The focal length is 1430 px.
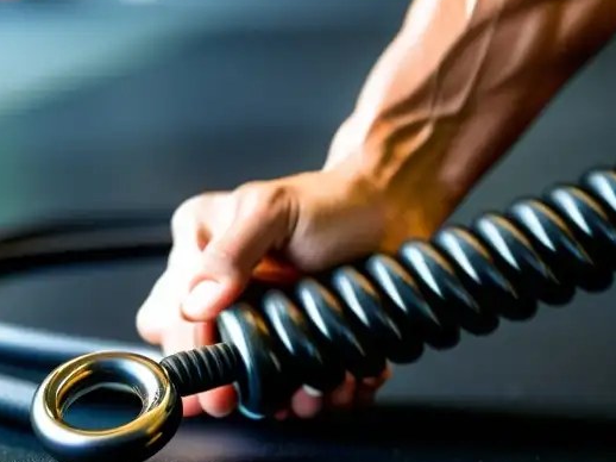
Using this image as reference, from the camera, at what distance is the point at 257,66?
183 inches

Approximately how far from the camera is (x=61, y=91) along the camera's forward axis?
154 inches

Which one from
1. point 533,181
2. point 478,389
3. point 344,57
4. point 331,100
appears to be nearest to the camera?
point 478,389

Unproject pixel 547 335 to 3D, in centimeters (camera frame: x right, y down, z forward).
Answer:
(22, 9, 131)

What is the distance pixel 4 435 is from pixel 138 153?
68.4 inches

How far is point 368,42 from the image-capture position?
564 centimetres

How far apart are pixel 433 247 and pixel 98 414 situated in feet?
0.87

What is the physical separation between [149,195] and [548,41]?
1221 millimetres

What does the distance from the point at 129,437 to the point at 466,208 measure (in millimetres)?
1232

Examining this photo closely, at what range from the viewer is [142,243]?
1.63 metres

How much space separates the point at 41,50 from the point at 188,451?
468 cm

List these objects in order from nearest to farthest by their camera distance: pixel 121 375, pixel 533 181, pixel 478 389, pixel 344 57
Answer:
pixel 121 375 → pixel 478 389 → pixel 533 181 → pixel 344 57

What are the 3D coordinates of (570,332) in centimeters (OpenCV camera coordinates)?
(24, 9, 132)

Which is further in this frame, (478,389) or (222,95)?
(222,95)

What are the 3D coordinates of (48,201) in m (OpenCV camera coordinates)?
(-0.38, -0.04, 2.10)

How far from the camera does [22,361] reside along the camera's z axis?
113 centimetres

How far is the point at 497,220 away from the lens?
3.09 ft

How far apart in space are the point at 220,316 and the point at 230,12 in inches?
274

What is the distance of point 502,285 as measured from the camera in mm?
924

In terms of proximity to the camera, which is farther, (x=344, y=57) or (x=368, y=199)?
(x=344, y=57)

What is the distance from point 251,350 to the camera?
889 millimetres

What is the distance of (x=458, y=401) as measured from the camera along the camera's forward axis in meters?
1.08
